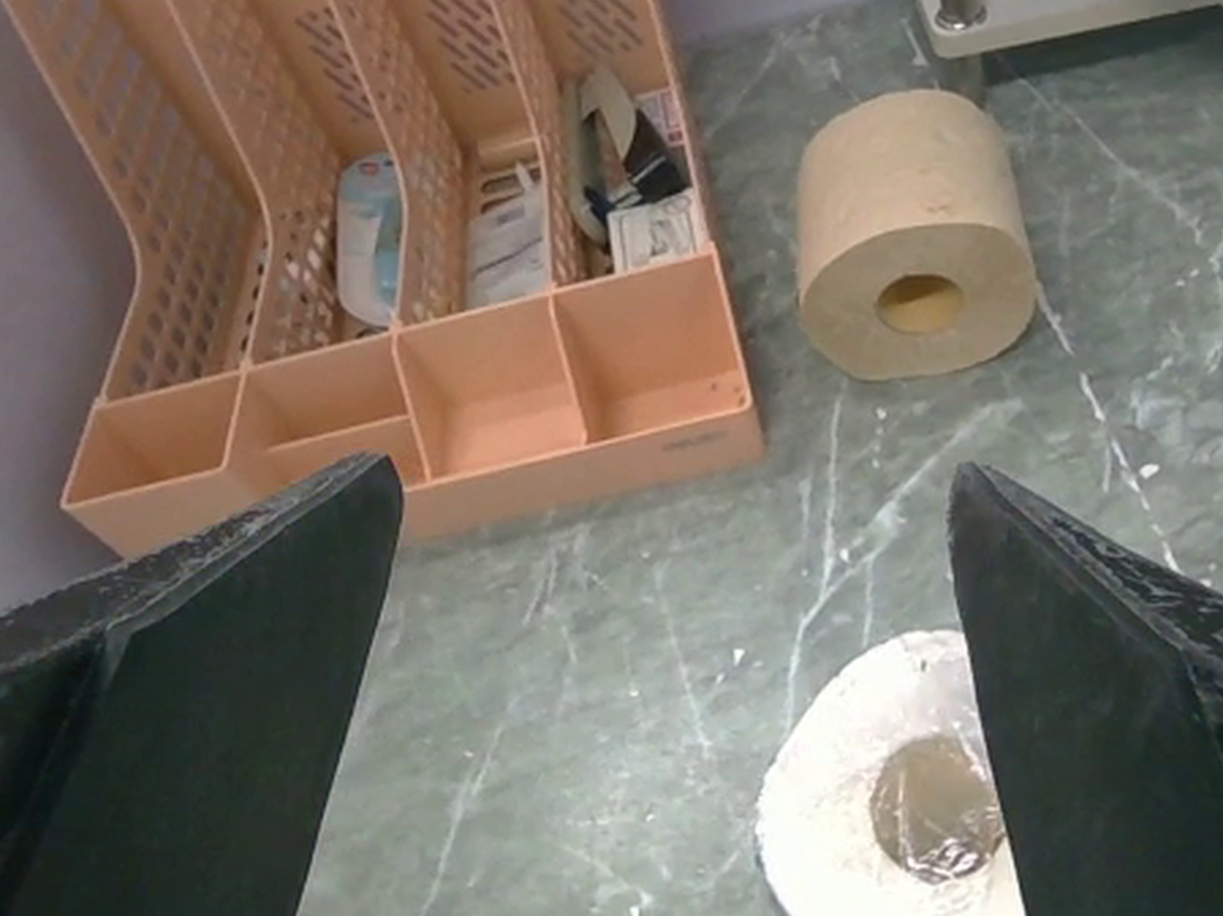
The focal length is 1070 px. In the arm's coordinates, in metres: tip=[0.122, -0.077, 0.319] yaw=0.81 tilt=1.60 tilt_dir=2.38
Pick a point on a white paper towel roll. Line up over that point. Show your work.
White paper towel roll: pixel (881, 838)
Where the gripper would land: (859, 898)
Offset right in the image ≈ 0.007 m
Offset up in the image ≈ 0.016 m
Image right, in the arm's axes = (cos(yaw), sin(yaw)) = (cos(0.81), sin(0.81)) = (0.689, 0.724)
Image up, in the arm's axes = (-sin(yaw), cos(yaw)) = (-0.724, 0.689)
Move = offset right × image right + offset up × image up = 0.007 × (0.689, 0.724) + 0.016 × (-0.724, 0.689) = (-0.007, 0.016) m
Goal = tip + move = (0.122, -0.077) + (-0.007, 0.016) = (0.115, -0.061) m
Length of the move = √((-0.007)² + 0.016²) = 0.017 m
Lined up before the move (within 0.02 m)? 0.017 < 0.02, so yes
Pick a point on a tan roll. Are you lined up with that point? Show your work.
Tan roll: pixel (917, 270)
Where the gripper would land: (859, 898)
Offset right in the image ≈ 0.044 m
Offset up in the image ≈ 0.278 m
Image right, in the arm's axes = (cos(yaw), sin(yaw)) = (cos(0.81), sin(0.81)) = (0.689, 0.724)
Image up, in the arm's axes = (-sin(yaw), cos(yaw)) = (-0.724, 0.689)
Move = offset right × image right + offset up × image up = 0.044 × (0.689, 0.724) + 0.278 × (-0.724, 0.689) = (-0.171, 0.223) m
Goal = tip + move = (0.122, -0.077) + (-0.171, 0.223) = (-0.049, 0.146) m
Length of the move = √((-0.171)² + 0.223²) = 0.281 m
Lined up (within 0.02 m)? 0.281 ≥ 0.02, so no
